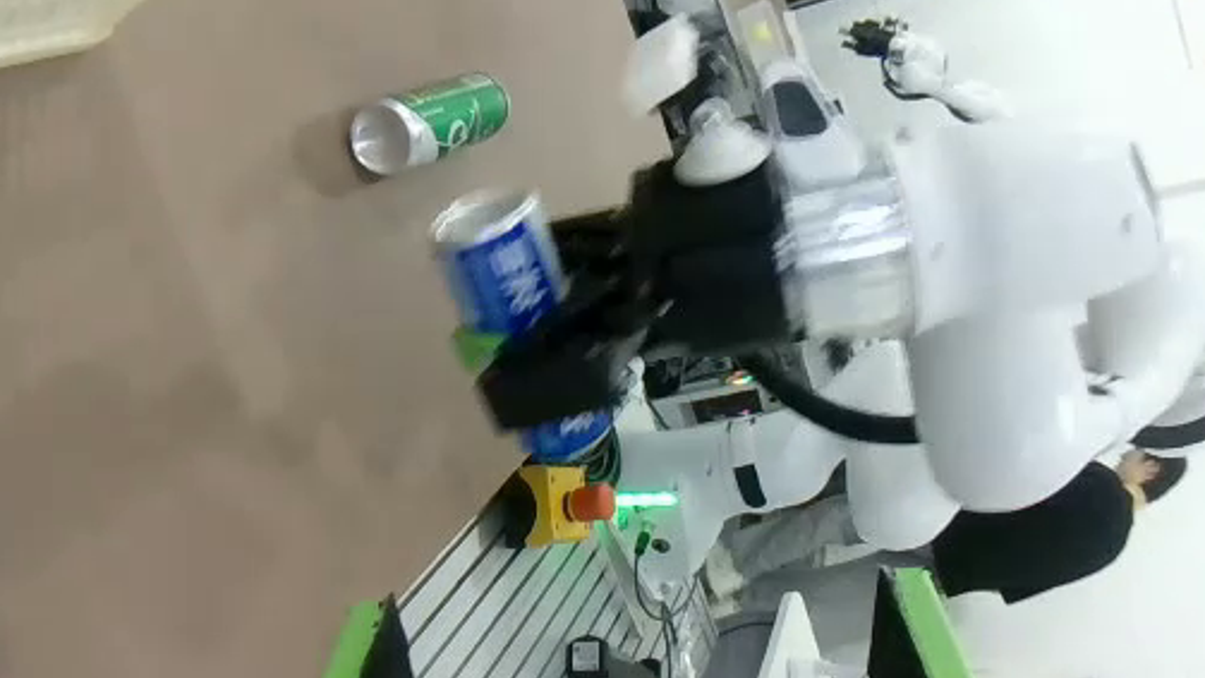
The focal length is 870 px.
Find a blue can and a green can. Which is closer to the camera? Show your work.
Blue can: pixel (504, 271), depth ~ 38.1 cm
Green can: pixel (427, 125), depth ~ 51.6 cm
Compare the depths: 38.1 < 51.6
Closer: blue can
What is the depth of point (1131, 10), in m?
3.238
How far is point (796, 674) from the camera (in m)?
1.237
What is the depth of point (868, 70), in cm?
380.7
